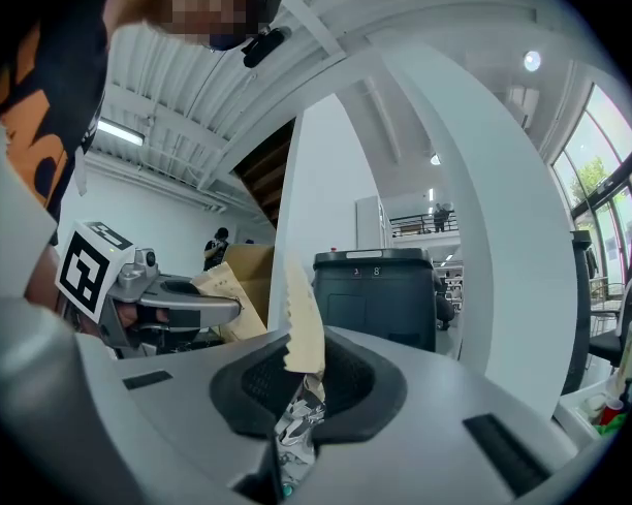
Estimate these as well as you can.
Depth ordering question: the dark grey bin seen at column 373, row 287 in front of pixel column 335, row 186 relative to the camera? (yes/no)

Yes.

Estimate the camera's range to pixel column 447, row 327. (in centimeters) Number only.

305

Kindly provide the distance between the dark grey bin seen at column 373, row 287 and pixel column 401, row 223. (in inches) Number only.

223

